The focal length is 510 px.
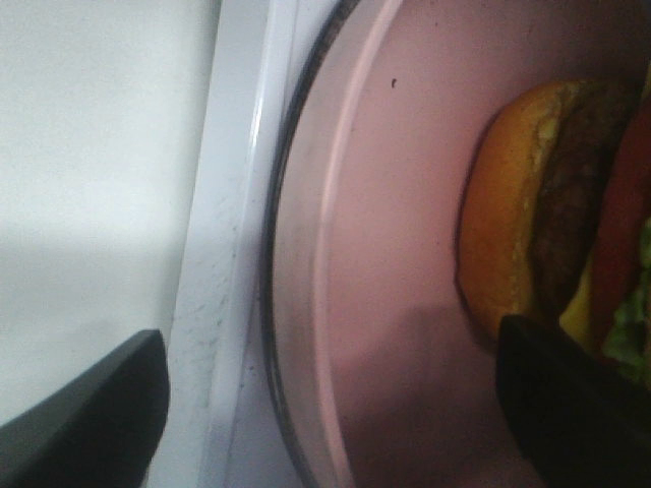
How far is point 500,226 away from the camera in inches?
5.82

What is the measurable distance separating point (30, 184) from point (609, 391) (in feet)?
0.467

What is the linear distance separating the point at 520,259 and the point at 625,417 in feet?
0.214

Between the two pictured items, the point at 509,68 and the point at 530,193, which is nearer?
the point at 530,193

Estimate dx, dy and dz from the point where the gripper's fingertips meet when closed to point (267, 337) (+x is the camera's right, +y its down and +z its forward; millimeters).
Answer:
(-15, -4, 6)

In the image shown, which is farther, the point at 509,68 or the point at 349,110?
the point at 509,68

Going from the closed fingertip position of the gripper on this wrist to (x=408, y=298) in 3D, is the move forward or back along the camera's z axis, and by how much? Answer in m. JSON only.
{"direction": "forward", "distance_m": 0.037}

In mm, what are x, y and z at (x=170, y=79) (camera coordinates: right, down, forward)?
(-47, -44, 155)

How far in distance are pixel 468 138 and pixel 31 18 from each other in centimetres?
12.8

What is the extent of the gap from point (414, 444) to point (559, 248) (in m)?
0.073

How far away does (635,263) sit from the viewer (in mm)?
123

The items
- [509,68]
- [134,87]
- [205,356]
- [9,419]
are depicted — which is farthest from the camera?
[509,68]

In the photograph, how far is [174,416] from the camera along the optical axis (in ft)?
0.435

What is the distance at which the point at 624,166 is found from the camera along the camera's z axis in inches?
5.05

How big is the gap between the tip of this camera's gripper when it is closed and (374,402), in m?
0.037

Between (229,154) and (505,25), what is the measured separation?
0.330ft

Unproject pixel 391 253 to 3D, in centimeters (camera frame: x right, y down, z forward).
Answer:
(1.9, 0.8, 15.0)

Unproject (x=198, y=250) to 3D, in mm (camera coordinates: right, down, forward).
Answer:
(-33, 7, 134)

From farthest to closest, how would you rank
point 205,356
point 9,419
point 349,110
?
1. point 205,356
2. point 349,110
3. point 9,419

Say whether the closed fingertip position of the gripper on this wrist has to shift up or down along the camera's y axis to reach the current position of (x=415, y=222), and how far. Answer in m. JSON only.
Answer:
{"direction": "up", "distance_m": 0.032}

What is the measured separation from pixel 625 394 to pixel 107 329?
134mm

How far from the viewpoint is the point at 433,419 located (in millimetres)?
165

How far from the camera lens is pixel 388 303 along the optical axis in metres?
0.152

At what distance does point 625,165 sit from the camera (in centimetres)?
12.8

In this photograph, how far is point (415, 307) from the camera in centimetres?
15.9

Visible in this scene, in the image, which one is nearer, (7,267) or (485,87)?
(7,267)

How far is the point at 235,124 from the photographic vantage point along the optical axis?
0.415ft
